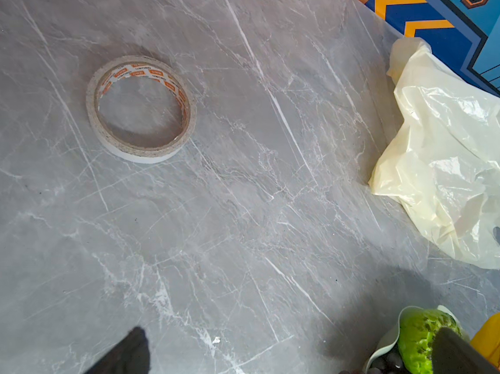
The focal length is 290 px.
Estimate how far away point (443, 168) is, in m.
0.432
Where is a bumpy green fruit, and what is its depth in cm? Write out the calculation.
Pixel: (420, 326)
Edge pixels: (408, 369), (441, 311)
Apparent size = √((441 − 408)² + (369 − 311)²) = 67 px
Actual size ≈ 6.9 cm
Depth = focal length × actual size ÷ apparent size = 290 × 6.9 ÷ 67 = 29.9 cm
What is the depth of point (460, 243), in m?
0.475
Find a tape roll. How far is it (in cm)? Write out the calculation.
Pixel: (129, 66)
Edge pixels: (96, 135), (182, 84)
Apparent size = √((182 − 96)² + (135 − 84)²) = 100 px
Actual size ≈ 9.1 cm
Depth = focal length × actual size ÷ apparent size = 290 × 9.1 ÷ 100 = 26.4 cm
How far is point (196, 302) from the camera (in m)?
0.293
